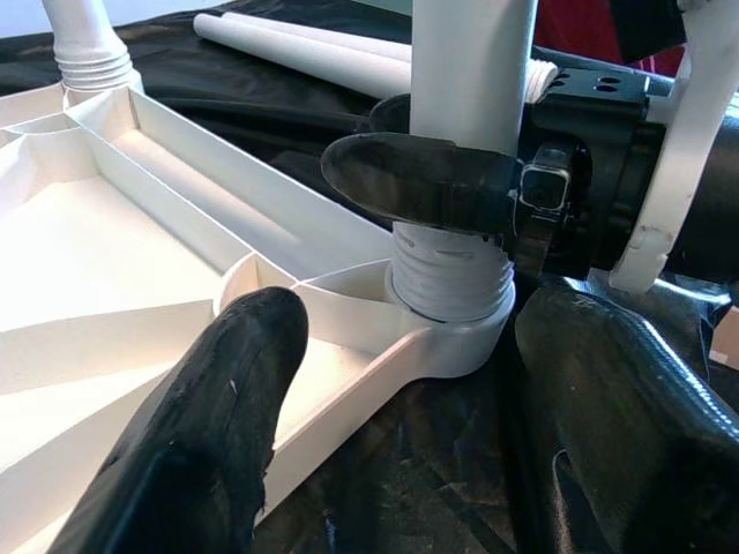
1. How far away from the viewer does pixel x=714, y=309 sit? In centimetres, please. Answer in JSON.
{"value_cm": 23.5}
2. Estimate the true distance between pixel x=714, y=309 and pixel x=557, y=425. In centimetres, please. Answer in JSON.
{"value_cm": 20.4}
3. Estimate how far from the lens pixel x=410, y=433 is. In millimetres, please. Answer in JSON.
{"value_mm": 186}
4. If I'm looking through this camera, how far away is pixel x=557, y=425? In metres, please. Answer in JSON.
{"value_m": 0.085}
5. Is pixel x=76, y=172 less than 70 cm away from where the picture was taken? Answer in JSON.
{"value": true}
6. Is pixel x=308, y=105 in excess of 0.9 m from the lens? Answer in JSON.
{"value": false}
